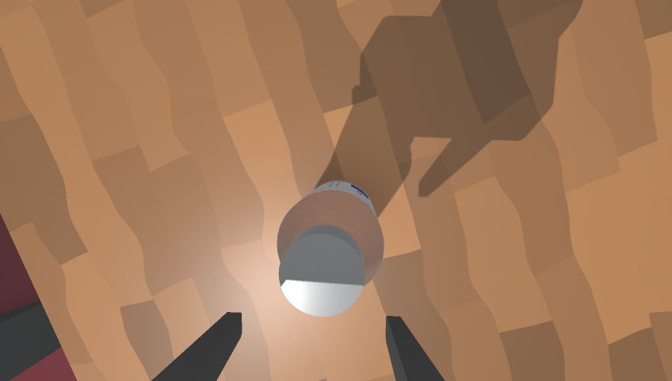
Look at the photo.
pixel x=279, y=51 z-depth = 20.1 centimeters
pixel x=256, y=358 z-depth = 22.8 centimeters
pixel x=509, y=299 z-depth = 20.9 centimeters
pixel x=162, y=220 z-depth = 22.1 centimeters
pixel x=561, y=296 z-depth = 20.7 centimeters
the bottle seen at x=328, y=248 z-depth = 9.9 centimeters
